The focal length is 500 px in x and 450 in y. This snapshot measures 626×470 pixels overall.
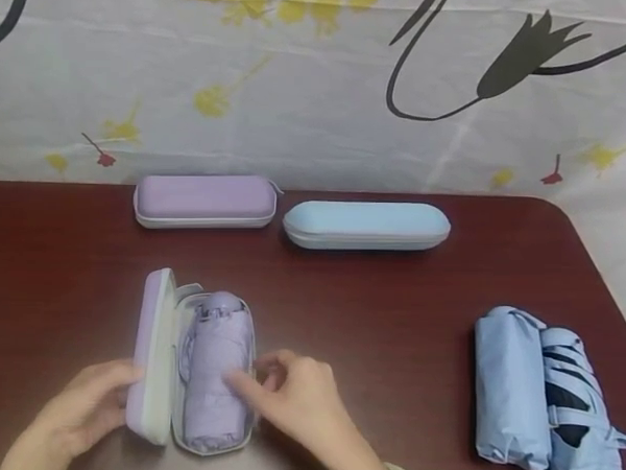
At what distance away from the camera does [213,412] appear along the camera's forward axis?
447mm

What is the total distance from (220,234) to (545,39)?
41.5 cm

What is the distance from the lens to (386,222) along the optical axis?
625mm

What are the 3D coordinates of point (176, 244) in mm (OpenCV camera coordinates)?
(-170, 14, 610)

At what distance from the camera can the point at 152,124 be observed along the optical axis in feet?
1.84

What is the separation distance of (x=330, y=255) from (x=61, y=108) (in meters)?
0.37

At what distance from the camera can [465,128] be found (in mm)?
646

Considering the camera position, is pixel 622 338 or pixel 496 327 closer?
pixel 496 327

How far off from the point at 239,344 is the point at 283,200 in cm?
27.0

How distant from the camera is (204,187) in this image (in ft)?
1.94

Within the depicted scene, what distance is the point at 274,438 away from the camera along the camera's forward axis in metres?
0.49

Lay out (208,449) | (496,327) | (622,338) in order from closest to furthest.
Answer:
(208,449), (496,327), (622,338)

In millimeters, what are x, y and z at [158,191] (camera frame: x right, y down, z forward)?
(-185, -58, 578)

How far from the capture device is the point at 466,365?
0.59 m

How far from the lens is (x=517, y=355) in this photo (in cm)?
55.4

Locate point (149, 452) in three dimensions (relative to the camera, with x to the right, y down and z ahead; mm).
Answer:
(-154, 229, 454)

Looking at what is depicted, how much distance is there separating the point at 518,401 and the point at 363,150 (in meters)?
0.35

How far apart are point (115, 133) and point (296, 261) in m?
0.28

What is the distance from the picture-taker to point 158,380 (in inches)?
18.57

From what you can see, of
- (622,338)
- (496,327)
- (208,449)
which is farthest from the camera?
(622,338)

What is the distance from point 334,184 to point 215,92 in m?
0.24

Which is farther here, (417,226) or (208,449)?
(417,226)

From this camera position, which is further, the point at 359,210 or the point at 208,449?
the point at 359,210
